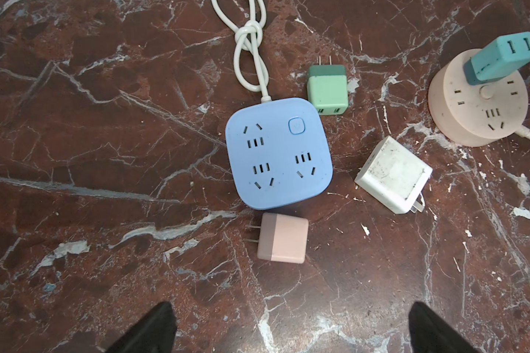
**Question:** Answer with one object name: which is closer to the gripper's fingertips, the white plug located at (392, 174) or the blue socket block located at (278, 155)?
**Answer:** the blue socket block

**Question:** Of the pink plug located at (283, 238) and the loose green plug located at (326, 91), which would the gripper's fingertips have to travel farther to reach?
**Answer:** the loose green plug

